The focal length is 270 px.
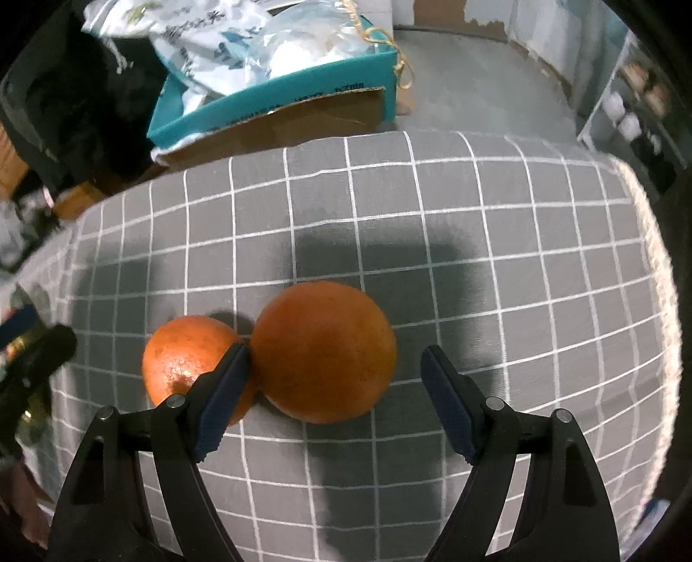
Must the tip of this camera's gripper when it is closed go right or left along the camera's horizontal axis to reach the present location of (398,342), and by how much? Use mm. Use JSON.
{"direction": "right", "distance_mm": 34}

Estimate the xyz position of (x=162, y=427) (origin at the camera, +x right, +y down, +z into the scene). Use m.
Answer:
(-0.049, 0.042, 0.056)

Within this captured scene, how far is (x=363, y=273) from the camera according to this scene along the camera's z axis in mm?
152

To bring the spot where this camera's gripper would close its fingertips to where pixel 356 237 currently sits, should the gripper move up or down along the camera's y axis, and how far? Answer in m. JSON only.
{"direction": "up", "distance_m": 0.061}

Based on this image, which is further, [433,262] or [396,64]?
[396,64]

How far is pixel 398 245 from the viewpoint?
0.497ft

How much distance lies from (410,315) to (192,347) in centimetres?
11.3

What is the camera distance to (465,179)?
14.4cm

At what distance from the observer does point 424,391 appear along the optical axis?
0.133 meters

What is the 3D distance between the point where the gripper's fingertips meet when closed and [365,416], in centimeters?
4.3

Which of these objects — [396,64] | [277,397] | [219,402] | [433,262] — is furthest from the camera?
[396,64]

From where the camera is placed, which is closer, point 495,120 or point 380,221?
point 380,221

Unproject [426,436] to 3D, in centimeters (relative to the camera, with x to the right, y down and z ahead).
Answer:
(5.1, 8.8, 12.4)

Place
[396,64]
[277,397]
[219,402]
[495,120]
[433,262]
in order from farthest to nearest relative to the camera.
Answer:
[495,120], [396,64], [433,262], [277,397], [219,402]

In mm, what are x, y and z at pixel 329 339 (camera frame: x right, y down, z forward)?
(-2, 21, 95)

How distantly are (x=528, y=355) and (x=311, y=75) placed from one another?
0.342 m

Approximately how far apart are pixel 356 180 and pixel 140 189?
0.601 feet

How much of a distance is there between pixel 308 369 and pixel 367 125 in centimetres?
37.4

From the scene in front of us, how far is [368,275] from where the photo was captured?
0.498 ft

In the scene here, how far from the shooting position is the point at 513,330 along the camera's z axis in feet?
0.430

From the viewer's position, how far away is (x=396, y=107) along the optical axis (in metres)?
0.336

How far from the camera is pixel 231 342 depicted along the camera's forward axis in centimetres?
12.0

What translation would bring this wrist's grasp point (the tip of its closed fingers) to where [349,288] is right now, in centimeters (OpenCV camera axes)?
(0.5, -3.3, -1.8)

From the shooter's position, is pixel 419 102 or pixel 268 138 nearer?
pixel 268 138

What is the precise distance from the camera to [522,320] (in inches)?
5.16

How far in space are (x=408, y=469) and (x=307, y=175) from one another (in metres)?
0.187

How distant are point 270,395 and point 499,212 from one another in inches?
6.48
